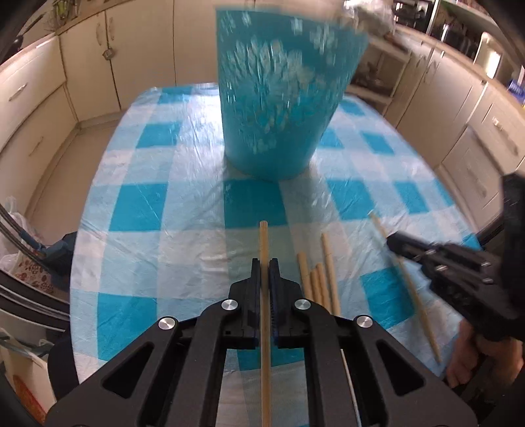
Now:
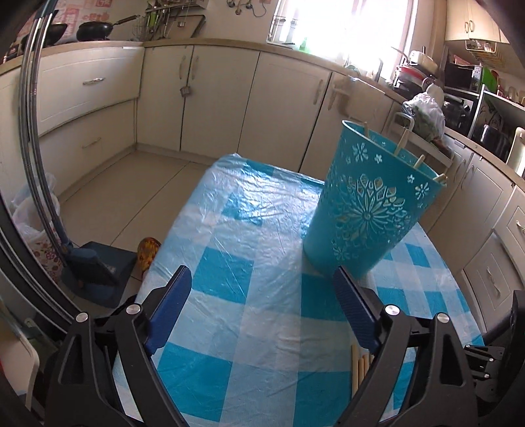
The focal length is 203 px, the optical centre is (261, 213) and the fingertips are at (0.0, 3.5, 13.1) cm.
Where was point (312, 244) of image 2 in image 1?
[228, 144]
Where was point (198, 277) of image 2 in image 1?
[115, 218]
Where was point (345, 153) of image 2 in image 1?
[218, 33]
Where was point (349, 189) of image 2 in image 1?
[231, 66]
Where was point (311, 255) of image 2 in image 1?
[231, 157]
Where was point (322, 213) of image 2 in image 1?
[224, 105]
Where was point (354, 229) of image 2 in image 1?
[254, 107]
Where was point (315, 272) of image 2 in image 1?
[242, 175]
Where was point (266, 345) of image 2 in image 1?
[188, 270]
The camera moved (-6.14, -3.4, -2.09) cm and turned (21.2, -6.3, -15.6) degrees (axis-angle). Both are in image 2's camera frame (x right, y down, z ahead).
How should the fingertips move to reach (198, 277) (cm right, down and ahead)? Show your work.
In image 1: (115, 218)
Lens distortion: too large to triangulate
Estimated depth ≈ 18.1 cm
Right of the camera ≈ -6.1 cm
Down from the camera ≈ 6.1 cm
From the fingertips = (right, down, depth) - fingertips = (-6.1, 6.1, 18.1) - (0.0, 3.5, 13.1) = (-6.1, 2.6, 5.0) cm
Would the fingertips close on that exact spot? no
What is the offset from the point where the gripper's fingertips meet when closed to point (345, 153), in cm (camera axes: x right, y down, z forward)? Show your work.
In image 1: (218, 33)
Lens distortion: too large to triangulate
Estimated depth ≈ 16.5 cm
Right of the camera ≈ 7.5 cm
Down from the camera ≈ -5.3 cm
From the fingertips = (right, down, depth) - fingertips = (7.5, -5.3, 16.5) - (0.0, 3.5, 13.1) = (7.5, -8.8, 3.4) cm
Would the fingertips close on that exact spot? no
